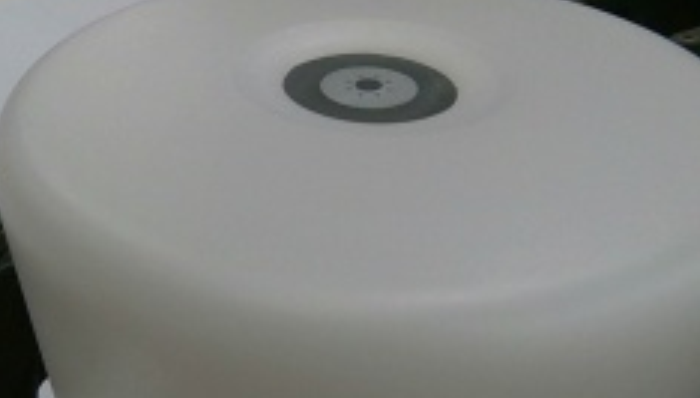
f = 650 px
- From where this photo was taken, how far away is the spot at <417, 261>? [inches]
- ~1.9 inches
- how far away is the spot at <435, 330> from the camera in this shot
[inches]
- ~1.8 inches
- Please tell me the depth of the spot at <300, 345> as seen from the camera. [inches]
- ~1.8 inches
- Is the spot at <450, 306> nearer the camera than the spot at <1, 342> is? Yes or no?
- Yes
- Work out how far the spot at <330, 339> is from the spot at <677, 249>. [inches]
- ~1.1 inches
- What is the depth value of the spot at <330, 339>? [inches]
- ~1.8 inches
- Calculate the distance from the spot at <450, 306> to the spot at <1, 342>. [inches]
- ~2.2 inches
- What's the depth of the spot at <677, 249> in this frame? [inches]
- ~2.0 inches
